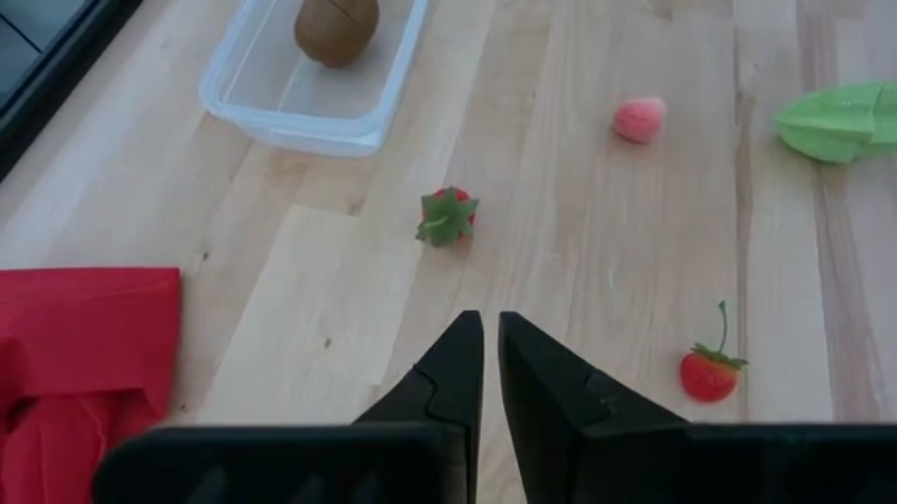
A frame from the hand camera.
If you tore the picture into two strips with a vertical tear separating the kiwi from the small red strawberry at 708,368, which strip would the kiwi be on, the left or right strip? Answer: Left.
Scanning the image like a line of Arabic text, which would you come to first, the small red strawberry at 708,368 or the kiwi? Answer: The small red strawberry.
